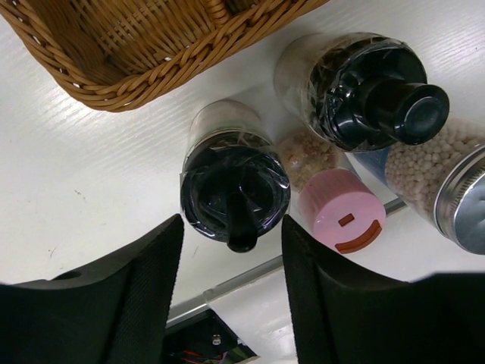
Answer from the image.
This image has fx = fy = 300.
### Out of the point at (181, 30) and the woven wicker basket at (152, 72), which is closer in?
woven wicker basket at (152, 72)

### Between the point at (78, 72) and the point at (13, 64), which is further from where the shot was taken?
point at (13, 64)

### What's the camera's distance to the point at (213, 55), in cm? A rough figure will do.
17

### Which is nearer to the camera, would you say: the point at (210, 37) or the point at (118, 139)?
point at (210, 37)

